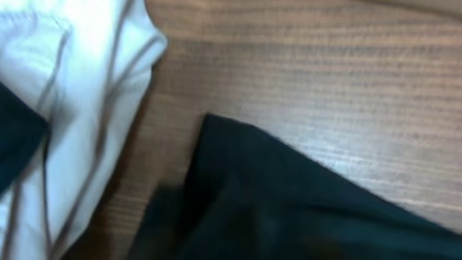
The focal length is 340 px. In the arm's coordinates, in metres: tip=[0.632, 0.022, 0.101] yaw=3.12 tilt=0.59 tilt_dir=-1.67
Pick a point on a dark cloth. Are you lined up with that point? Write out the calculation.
Dark cloth: pixel (272, 236)
Spot straight below the gripper: (231, 206)
Gap right in the image ≈ 0.023 m
Gap up in the image ≈ -0.016 m
Image right, in the arm's axes = (cos(yaw), sin(yaw)) = (cos(3.12), sin(3.12)) = (-1.000, 0.022)
Image up, in the arm's axes = (-sin(yaw), cos(yaw)) = (-0.022, -1.000)
Move = gap right × image right + gap up × image up = 0.023 × (-1.000, 0.022) + (-0.016) × (-0.022, -1.000) = (-0.023, 0.017) m
Goal = tip + move = (0.632, 0.022) + (-0.023, 0.017) = (0.609, 0.039) m
Distance to move = √((-0.023)² + 0.017²) = 0.029 m
Lined up (within 0.02 m)? 0.029 ≥ 0.02, so no
